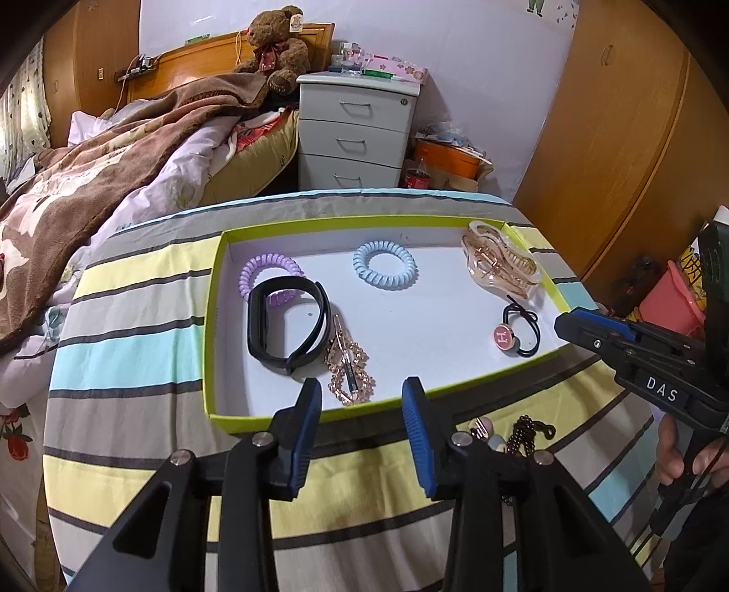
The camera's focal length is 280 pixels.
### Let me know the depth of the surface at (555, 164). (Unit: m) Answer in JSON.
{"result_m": 0.807}

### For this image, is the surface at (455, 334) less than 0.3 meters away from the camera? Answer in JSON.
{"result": true}

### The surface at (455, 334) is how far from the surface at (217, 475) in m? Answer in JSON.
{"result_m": 0.185}

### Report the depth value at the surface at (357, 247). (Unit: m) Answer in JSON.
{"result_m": 0.247}

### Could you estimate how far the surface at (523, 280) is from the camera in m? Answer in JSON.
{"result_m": 0.211}

